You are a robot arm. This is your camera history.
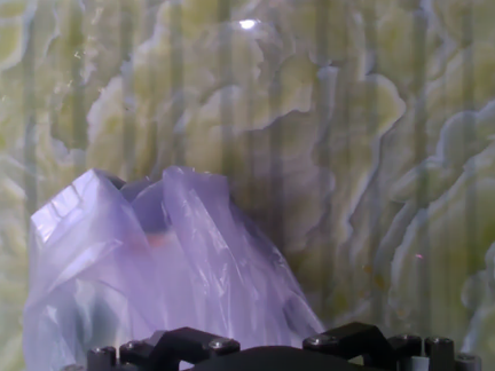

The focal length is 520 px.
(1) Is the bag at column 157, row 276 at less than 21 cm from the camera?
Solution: No.
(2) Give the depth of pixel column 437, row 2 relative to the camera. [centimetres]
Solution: Roughly 42.2 cm.
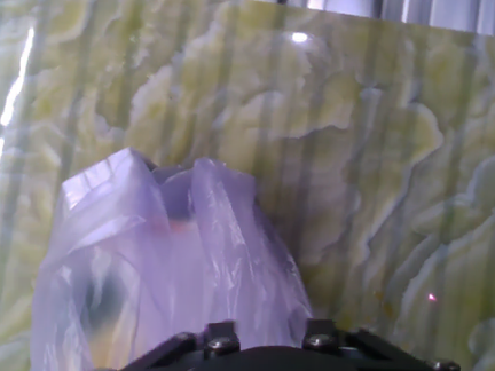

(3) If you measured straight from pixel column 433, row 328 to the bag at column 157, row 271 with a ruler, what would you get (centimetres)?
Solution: Roughly 23.5 cm.
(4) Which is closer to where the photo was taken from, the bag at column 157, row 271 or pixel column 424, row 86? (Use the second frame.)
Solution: The bag at column 157, row 271 is nearer.
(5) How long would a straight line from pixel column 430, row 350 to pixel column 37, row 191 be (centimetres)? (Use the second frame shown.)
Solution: It comes to 35.1 cm.
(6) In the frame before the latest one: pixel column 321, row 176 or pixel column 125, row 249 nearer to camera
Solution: That's pixel column 125, row 249.
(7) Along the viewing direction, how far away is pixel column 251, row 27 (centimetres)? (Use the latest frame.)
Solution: The depth is 43.8 cm.
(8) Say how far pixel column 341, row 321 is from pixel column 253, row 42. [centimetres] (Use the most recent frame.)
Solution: 24.5 cm
